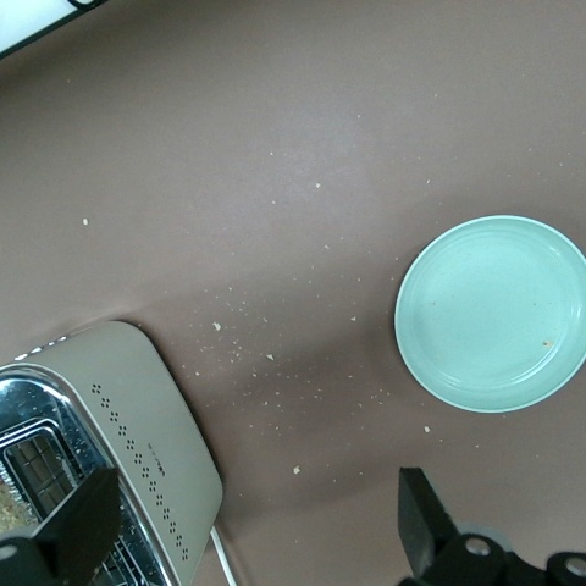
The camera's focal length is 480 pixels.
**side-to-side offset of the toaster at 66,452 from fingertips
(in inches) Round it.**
Left by 6 inches

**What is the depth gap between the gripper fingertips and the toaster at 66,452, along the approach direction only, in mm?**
173 millimetres

